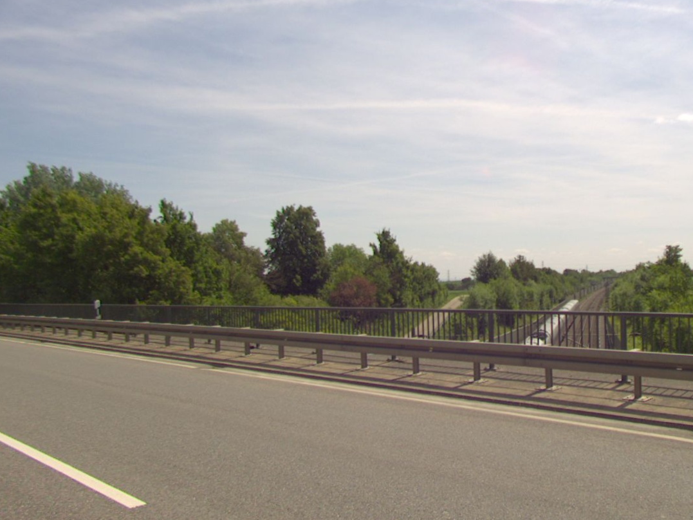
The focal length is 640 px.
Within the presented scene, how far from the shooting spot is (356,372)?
37.3 ft

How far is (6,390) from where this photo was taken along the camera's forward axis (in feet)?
36.7

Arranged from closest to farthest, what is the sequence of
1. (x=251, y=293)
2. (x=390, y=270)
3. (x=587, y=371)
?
(x=587, y=371) < (x=251, y=293) < (x=390, y=270)

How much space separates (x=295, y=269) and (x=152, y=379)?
203 ft

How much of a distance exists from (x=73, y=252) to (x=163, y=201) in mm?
5773

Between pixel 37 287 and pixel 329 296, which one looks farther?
pixel 329 296

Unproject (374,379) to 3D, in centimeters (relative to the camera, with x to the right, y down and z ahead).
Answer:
(49, 191, 1057)

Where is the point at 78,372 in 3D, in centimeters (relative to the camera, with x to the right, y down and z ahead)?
(-513, 216, 1343)

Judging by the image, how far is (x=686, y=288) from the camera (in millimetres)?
68046

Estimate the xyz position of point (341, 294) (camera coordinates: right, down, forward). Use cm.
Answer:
(-30, 332, 6374)

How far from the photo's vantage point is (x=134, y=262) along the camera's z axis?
31.7 m

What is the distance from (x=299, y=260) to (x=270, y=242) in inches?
187

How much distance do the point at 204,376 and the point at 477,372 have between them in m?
5.05

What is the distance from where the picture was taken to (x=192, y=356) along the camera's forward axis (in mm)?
15476

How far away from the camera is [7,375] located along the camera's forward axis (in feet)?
43.6

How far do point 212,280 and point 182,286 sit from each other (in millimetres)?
4062

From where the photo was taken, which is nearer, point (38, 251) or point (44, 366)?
point (44, 366)

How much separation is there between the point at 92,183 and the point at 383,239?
120 feet

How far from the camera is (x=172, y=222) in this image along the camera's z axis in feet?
120

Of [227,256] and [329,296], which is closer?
[329,296]

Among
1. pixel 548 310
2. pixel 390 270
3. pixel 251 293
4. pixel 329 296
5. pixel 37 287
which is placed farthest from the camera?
pixel 390 270

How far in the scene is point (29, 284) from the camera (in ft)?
126

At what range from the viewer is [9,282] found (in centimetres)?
4215
